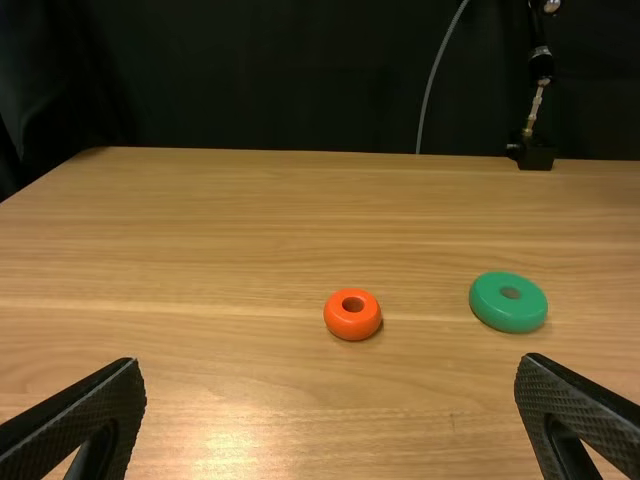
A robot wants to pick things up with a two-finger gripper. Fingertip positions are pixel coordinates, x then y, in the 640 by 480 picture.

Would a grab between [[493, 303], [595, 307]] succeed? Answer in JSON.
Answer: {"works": false, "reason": "finger_hits_object"}

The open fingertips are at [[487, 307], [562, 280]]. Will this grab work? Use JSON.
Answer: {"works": false, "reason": "finger_hits_object"}

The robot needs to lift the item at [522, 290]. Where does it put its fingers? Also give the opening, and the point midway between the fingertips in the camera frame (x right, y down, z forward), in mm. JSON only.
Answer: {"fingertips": [[456, 289], [558, 326]], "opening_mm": 79, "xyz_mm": [146, 56, 314]}

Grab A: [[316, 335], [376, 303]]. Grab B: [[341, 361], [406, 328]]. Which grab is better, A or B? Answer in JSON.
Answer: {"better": "A", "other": "slips"}

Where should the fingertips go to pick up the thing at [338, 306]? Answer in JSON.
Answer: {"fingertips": [[310, 318], [393, 325]]}

